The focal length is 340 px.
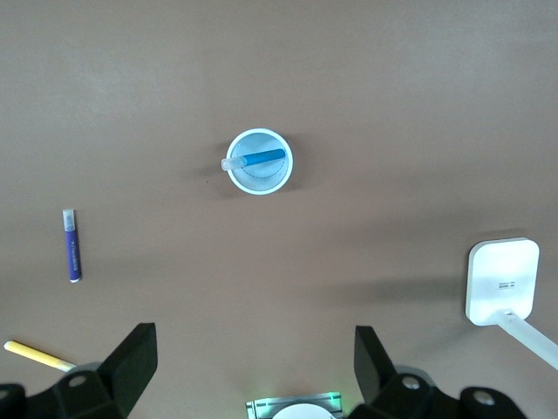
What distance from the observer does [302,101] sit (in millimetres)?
529

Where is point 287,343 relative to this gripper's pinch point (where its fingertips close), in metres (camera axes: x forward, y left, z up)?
(0.486, -0.023, -0.196)

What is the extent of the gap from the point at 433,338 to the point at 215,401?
45.4cm

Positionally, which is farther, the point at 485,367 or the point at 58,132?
the point at 485,367

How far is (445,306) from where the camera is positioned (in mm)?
636

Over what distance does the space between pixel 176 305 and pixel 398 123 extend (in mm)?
501

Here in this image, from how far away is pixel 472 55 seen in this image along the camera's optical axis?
51.7 cm

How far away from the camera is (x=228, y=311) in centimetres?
62.7

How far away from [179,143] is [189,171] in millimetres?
47

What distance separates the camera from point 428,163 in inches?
22.08

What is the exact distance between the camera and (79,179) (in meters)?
0.554

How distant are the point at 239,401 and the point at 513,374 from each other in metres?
0.563

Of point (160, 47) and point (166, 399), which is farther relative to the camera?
point (166, 399)

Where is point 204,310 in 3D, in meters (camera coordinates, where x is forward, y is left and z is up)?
(0.625, 0.142, -0.184)

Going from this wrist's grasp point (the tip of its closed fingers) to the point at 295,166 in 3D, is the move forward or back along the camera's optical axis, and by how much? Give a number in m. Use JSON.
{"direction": "forward", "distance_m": 0.393}

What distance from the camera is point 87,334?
2.081 ft

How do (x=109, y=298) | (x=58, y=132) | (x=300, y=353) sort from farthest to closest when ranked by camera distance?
(x=300, y=353)
(x=109, y=298)
(x=58, y=132)

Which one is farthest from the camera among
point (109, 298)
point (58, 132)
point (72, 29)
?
point (109, 298)

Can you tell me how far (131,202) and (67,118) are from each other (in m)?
0.161

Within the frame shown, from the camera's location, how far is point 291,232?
0.588 m

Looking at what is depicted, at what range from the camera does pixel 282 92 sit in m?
0.525

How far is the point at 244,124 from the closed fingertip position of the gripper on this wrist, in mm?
424

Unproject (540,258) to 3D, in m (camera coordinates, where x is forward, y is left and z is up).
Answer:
(0.614, -0.477, -0.088)

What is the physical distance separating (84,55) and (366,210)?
0.507 meters

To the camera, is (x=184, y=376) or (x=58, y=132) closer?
(x=58, y=132)

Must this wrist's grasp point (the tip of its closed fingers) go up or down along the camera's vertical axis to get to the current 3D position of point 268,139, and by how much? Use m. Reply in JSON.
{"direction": "up", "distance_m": 0.171}

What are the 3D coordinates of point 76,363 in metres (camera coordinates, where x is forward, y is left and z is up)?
(0.651, 0.399, -0.297)
